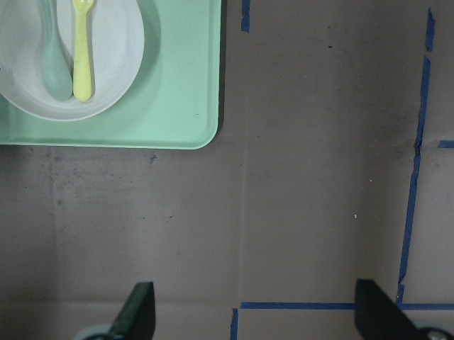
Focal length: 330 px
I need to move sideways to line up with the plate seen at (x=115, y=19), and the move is 15.2 cm to the left.
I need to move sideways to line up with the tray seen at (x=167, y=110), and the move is 9.3 cm to the left.
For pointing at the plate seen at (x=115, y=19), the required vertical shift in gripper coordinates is up.
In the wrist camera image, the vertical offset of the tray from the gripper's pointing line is 10.8 cm up.
